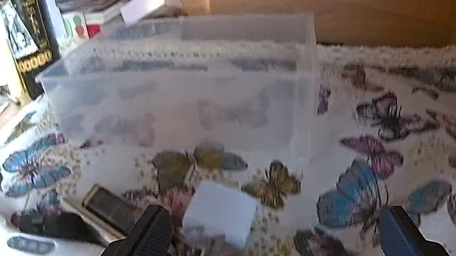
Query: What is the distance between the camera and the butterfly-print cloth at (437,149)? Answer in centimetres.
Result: 24.9 cm
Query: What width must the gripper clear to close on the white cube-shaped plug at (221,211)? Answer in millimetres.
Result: 36 mm
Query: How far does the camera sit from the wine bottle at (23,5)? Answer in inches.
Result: 11.5 in
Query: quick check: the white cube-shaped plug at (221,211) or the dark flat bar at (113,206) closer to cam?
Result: The white cube-shaped plug
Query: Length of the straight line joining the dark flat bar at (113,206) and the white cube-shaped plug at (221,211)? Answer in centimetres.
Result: 8.7 cm
